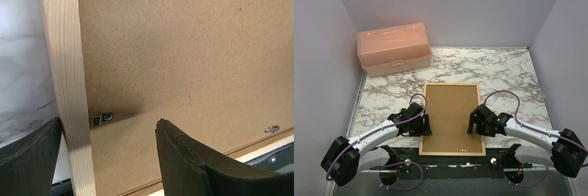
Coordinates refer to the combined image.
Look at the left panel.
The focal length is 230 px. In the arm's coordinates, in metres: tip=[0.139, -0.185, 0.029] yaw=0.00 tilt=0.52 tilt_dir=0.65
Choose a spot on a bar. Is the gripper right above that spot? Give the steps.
Bar: pixel (63, 70)
Where the gripper would land: (104, 114)
Offset right in the image ~ -0.024 m
Offset up in the image ~ 0.042 m
Image right, in the arm's axes = (cos(yaw), sin(yaw)) = (cos(0.00), sin(0.00)) = (1.000, 0.000)
Image up, in the arm's axes = (-sin(yaw), cos(yaw)) = (0.000, 1.000)
Move = offset right * image right + offset up * image up = -0.024 * (1.000, 0.000) + 0.042 * (0.000, 1.000) = (-0.024, 0.042) m
New position = tip + move = (0.139, -0.185) + (-0.024, 0.042) = (0.115, -0.143) m
Distance to move = sqrt((-0.024)**2 + 0.042**2) = 0.048 m
Lined up (within 0.02 m)? 0.048 >= 0.02, so no
